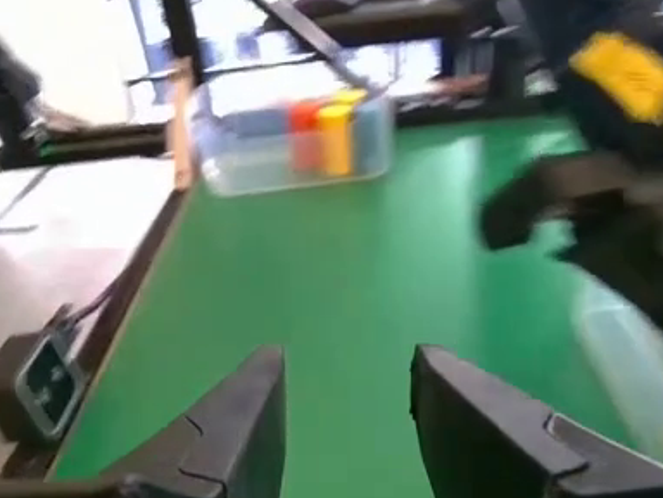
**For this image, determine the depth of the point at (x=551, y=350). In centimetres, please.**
33.0

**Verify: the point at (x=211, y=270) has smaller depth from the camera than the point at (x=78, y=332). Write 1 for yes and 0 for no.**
0

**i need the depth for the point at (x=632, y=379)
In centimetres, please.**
29.1

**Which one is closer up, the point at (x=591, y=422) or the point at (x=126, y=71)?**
point at (x=591, y=422)

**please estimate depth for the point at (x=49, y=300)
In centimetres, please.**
192.4

